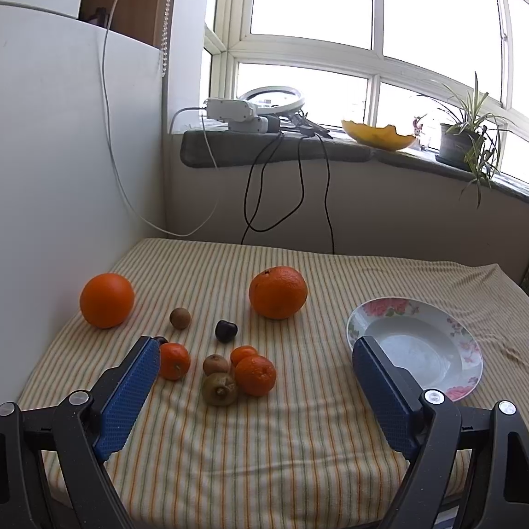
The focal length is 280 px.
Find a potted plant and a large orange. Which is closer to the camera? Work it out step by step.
Potted plant: pixel (470, 147), depth: about 47.1 cm
Large orange: pixel (278, 292), depth: about 32.8 cm
Compare the depths: 32.8 < 47.1
Closer: large orange
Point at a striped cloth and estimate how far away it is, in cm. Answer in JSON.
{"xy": [299, 461], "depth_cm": 18.6}
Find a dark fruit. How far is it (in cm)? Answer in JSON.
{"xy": [227, 330], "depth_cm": 30.6}
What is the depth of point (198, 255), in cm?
47.3
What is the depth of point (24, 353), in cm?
22.3
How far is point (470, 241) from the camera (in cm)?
60.9
